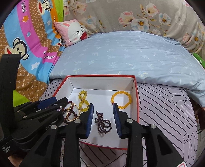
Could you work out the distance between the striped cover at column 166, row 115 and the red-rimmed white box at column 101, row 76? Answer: Around 23.5 centimeters
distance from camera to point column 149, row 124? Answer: Around 16.5 centimeters
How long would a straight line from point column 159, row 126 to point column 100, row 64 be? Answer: Around 31.8 centimeters
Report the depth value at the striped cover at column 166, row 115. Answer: Around 16.4 centimeters
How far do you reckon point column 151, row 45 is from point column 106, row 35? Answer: Around 51.2 centimeters
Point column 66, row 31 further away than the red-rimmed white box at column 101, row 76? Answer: Yes
